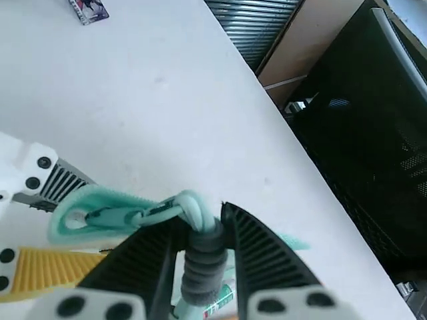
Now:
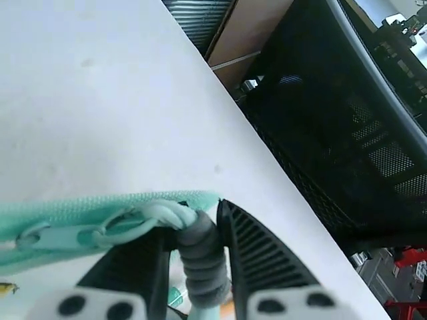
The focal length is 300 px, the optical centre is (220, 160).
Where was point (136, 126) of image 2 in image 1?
[223, 154]
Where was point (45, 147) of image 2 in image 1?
[153, 161]
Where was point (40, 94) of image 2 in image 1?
[154, 118]
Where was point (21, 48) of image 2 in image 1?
[144, 80]
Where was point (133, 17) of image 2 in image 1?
[229, 62]
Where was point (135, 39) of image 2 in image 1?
[229, 80]
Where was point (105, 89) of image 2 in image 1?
[201, 120]
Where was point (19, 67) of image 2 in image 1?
[141, 95]
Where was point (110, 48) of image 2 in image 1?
[208, 86]
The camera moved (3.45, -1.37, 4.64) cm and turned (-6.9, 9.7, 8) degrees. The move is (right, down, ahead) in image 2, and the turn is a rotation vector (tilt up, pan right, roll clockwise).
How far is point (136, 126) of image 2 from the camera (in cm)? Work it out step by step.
In image 1: (223, 154)
Lens distortion: small
Corrected for the turn = (223, 154) rotated by (6.9, -9.7, -8) degrees = (168, 121)
Parallax in x = 168 − 136 = 32 px
Pixels from centre = 168 − 220 = -52 px
Depth = (focal length × move right − pixels from centre × move ahead) ÷ parallax = (300 × 3.45 − (-52) × 4.64) ÷ 32 = (1035 − (-241.28)) ÷ 32 = 1276.28 ÷ 32 = 39.9 cm
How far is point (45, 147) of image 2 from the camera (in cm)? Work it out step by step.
In image 1: (153, 161)
Lens distortion: small
Corrected for the turn = (153, 161) rotated by (6.9, -9.7, -8) degrees = (95, 137)
Parallax in x = 95 − 45 = 50 px
Pixels from centre = 95 − 220 = -125 px
Depth = (focal length × move right − pixels from centre × move ahead) ÷ parallax = (300 × 3.45 − (-125) × 4.64) ÷ 50 = (1035 − (-580)) ÷ 50 = 1615 ÷ 50 = 32.3 cm
